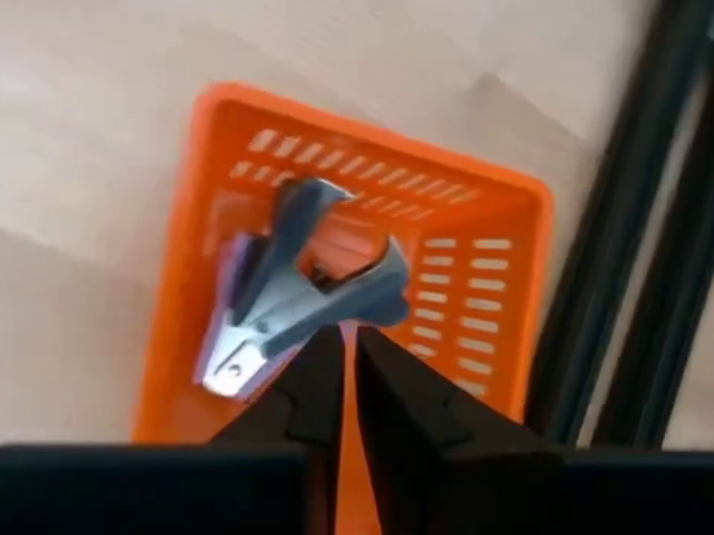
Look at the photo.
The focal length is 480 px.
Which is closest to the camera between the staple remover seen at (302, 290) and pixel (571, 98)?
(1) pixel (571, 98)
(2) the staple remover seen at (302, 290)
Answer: (2)
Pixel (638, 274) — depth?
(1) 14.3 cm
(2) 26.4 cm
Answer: (2)
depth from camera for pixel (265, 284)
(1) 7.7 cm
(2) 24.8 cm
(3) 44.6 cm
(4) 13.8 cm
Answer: (4)
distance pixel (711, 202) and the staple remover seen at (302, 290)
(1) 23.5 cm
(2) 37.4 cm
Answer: (1)
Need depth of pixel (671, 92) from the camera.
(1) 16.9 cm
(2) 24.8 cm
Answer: (2)
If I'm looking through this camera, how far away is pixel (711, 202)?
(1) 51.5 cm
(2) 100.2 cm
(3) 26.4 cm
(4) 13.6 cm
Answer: (3)
